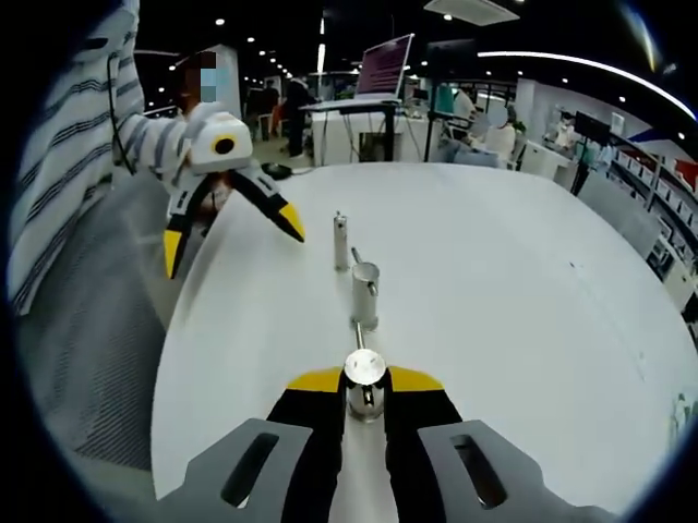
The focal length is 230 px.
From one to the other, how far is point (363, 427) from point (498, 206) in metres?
0.469

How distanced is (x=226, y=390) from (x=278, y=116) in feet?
14.495

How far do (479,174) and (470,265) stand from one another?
1.498ft

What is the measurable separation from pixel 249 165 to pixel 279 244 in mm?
115

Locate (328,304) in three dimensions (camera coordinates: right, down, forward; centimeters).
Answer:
(-3.1, 3.7, 22.3)

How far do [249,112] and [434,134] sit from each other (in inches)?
162.29

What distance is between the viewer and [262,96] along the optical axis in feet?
11.951

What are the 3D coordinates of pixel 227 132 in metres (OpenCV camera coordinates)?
(-0.141, -0.142, 0.184)

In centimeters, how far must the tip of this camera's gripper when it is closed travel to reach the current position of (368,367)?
2.5

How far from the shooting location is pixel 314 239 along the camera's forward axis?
0.307 metres

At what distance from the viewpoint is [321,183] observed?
466mm

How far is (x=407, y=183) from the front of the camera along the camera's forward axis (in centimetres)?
47.2

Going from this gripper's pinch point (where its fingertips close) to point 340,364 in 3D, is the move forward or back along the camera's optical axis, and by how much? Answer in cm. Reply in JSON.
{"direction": "forward", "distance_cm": 5.0}

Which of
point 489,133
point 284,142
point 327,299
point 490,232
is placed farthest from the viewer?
point 284,142

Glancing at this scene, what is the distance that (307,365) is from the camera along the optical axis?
0.569 feet

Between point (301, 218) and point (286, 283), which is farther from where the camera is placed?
point (301, 218)

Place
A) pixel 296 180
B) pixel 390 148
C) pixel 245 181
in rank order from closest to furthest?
pixel 245 181
pixel 296 180
pixel 390 148

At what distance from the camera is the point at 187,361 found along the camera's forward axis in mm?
160

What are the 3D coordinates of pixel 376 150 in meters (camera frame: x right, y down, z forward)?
(0.179, -1.268, 2.309)

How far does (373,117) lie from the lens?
5.561 ft

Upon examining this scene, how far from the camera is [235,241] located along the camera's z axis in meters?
0.305

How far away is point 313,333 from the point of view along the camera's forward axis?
7.75 inches

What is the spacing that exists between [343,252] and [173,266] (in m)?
0.181

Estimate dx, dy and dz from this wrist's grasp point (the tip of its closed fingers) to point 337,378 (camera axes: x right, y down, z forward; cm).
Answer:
(-1.5, -1.0, -2.8)

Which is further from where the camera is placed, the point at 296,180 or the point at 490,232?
the point at 296,180

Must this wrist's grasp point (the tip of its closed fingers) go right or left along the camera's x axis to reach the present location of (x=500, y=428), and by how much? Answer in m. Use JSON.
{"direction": "right", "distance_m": 0.105}

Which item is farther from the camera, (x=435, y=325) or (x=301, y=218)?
(x=301, y=218)
